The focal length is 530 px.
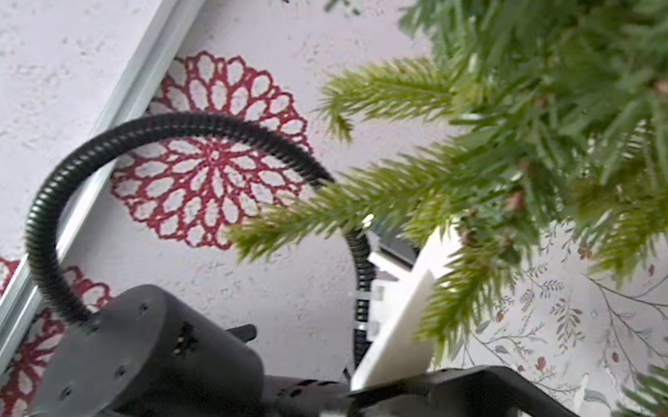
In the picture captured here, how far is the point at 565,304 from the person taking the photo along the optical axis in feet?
1.461

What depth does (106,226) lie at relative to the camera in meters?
0.673

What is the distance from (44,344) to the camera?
2.275ft

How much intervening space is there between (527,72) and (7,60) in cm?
60.0

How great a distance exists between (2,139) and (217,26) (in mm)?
223

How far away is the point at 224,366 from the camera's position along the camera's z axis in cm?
24.3

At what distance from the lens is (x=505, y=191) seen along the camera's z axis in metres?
0.134

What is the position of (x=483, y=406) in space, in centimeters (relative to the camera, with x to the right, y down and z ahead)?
(7.2, 8.9, 24.3)

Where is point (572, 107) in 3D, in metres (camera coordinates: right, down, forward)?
(0.057, -0.023, 0.118)

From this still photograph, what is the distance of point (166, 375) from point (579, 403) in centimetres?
31.8

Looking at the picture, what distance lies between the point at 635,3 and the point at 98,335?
23.3 cm

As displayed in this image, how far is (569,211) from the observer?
143 mm

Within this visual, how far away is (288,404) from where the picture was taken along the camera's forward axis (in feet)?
0.824

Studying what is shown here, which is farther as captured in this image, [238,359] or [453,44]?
[238,359]

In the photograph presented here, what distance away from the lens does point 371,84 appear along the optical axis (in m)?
0.199

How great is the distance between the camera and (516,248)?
0.140 m

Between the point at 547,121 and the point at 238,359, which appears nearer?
the point at 547,121

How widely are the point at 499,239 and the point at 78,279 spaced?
0.627 meters

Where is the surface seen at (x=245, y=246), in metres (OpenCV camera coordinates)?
(-0.024, 0.011, 0.180)

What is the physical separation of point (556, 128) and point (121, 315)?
19.5 centimetres
